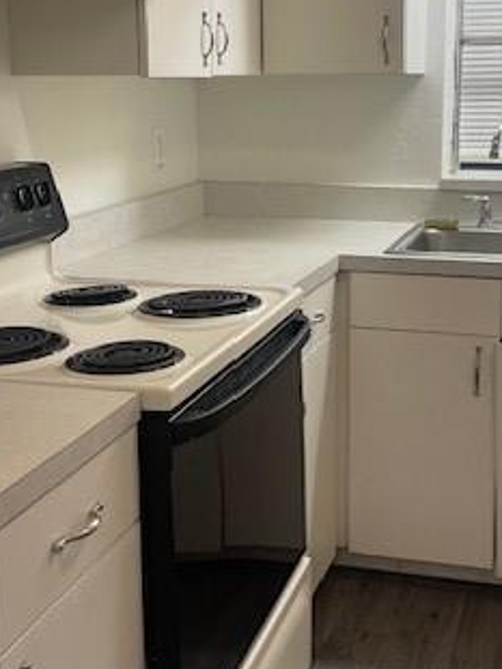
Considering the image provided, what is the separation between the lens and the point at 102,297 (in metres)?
2.11

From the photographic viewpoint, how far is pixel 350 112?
317cm

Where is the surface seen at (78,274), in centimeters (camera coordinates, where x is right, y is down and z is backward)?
(-40, -14, -241)

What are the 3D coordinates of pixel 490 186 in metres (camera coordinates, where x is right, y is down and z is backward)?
(0.72, -0.45, -3.05)

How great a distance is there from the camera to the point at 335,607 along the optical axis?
2.71 m

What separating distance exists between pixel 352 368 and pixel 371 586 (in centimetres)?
60

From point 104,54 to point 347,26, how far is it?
2.98 ft

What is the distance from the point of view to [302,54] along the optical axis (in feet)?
9.56

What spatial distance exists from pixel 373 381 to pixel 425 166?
2.66 feet

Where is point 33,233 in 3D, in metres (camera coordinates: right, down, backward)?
(-0.46, -0.22, -2.22)

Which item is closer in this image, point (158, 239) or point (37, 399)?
point (37, 399)

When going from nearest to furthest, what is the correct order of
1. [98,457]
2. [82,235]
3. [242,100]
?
[98,457] → [82,235] → [242,100]

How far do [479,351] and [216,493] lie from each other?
1.07m

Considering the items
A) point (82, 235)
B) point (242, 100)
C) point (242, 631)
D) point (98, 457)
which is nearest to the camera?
point (98, 457)

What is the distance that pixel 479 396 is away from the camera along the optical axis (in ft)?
8.52

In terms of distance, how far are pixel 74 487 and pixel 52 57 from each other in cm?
121

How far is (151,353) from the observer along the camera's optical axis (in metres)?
1.70

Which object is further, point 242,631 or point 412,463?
point 412,463

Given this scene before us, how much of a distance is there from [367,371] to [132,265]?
0.66m

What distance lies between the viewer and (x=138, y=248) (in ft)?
9.03

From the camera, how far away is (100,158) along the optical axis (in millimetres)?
2689

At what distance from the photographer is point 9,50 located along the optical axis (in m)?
2.26

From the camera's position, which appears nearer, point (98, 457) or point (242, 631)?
point (98, 457)
